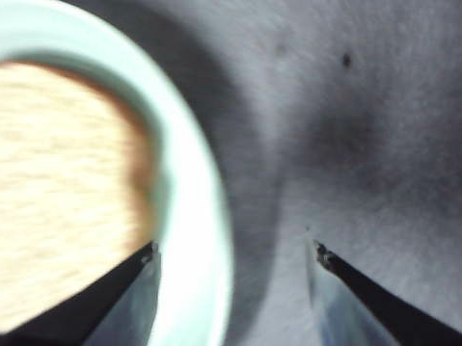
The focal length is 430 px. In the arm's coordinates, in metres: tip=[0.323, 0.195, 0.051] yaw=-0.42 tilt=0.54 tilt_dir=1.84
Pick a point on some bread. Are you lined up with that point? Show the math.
Bread: pixel (26, 189)
Going straight down, the gripper lands at: (268, 238)
Error right in the image ≈ -0.097 m
Error up in the image ≈ 0.018 m
Image right, in the arm's axes = (cos(yaw), sin(yaw)) = (cos(-0.42), sin(-0.42)) = (0.913, -0.408)
Image up, in the arm's axes = (-sin(yaw), cos(yaw)) = (0.408, 0.913)
Move = error right × image right + error up × image up = -0.097 × (0.913, -0.408) + 0.018 × (0.408, 0.913) = (-0.081, 0.056) m
Goal = tip + move = (0.323, 0.195) + (-0.081, 0.056) = (0.242, 0.251) m
Distance to move = √((-0.081)² + 0.056²) = 0.098 m
Lined up (within 0.02 m)? 0.098 ≥ 0.02, so no
